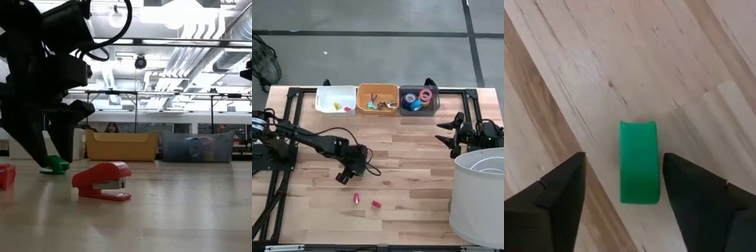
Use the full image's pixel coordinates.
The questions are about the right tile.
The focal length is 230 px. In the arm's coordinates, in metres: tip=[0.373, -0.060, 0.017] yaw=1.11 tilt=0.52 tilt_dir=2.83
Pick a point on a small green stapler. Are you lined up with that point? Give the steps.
Small green stapler: pixel (639, 162)
Spot straight below the gripper: (626, 167)
Gap right in the image ≈ 0.006 m
Gap up in the image ≈ 0.003 m
Image right, in the arm's axes = (cos(yaw), sin(yaw)) = (cos(1.11), sin(1.11)) = (0.445, 0.896)
Image up, in the arm's axes = (-sin(yaw), cos(yaw)) = (-0.896, 0.445)
Move = gap right * image right + gap up * image up = 0.006 * (0.445, 0.896) + 0.003 * (-0.896, 0.445) = (0.000, 0.007) m
New position = tip + move = (0.373, -0.060) + (0.000, 0.007) = (0.373, -0.053) m
Length of the move = sqrt(0.000^2 + 0.007^2) = 0.007 m
Lined up (within 0.02 m)? 0.007 < 0.02, so yes
